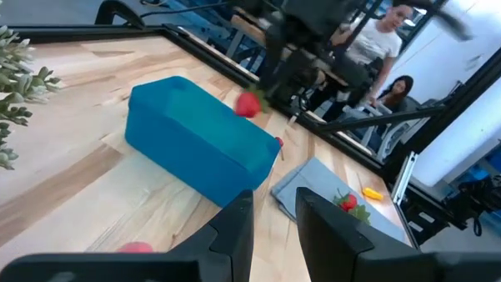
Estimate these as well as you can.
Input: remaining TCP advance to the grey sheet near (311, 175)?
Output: 0.380m
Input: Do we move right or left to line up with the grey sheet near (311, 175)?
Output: Right
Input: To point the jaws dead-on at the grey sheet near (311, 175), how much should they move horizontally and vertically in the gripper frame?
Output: Right by 0.109m, down by 0.164m
